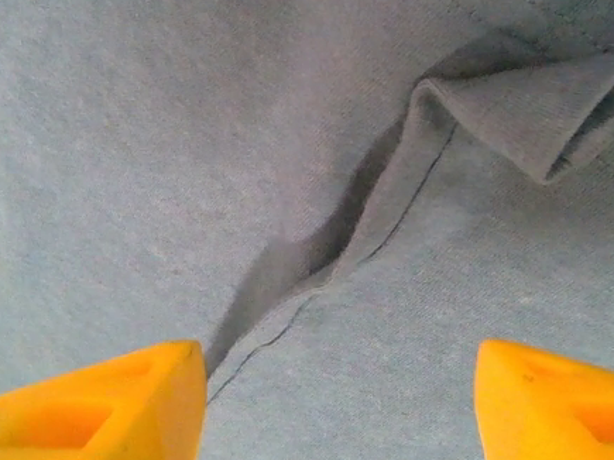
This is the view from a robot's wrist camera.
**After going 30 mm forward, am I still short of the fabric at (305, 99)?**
yes

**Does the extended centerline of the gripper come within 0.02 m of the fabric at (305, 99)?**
no

